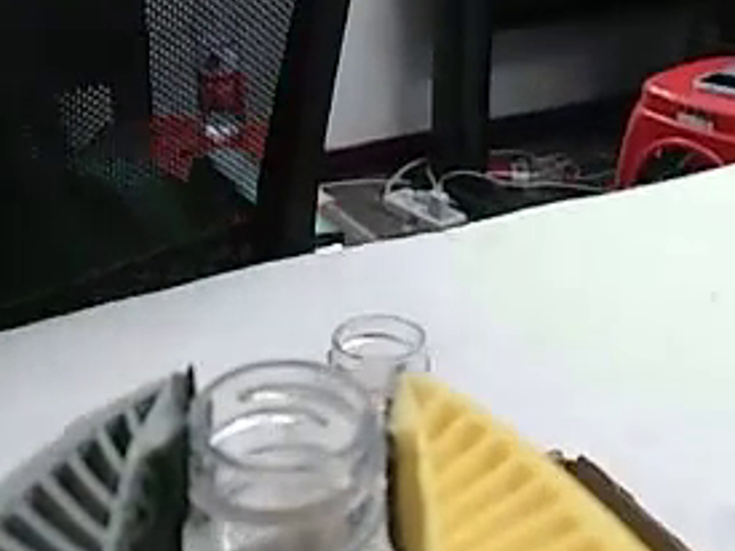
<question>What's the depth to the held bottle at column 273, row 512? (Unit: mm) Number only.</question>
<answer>122</answer>
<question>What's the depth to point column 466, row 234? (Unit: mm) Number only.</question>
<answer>569</answer>
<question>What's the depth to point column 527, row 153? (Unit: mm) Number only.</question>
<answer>2744</answer>
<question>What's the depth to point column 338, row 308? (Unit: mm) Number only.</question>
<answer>511</answer>
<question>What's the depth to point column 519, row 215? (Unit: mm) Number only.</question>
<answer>584</answer>
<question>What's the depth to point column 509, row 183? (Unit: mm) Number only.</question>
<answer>2604</answer>
